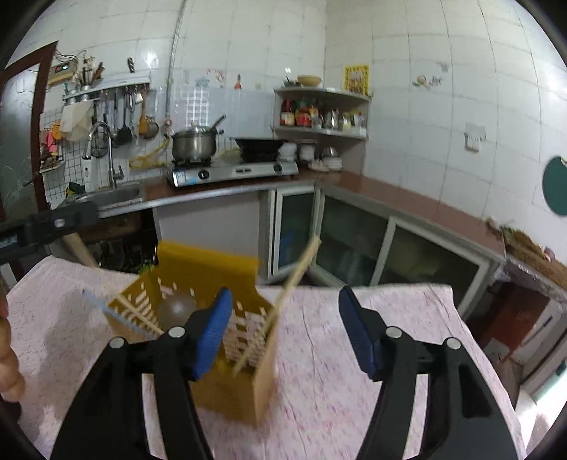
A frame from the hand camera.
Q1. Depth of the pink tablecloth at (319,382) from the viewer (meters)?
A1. 0.221 meters.

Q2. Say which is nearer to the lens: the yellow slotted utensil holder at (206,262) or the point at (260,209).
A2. The yellow slotted utensil holder at (206,262).

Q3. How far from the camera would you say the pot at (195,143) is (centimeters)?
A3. 95.4 centimeters.

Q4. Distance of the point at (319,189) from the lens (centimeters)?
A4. 127.8 centimeters.

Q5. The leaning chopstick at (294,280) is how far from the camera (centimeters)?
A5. 17.4 centimeters.

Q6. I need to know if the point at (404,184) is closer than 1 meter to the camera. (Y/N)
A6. N.

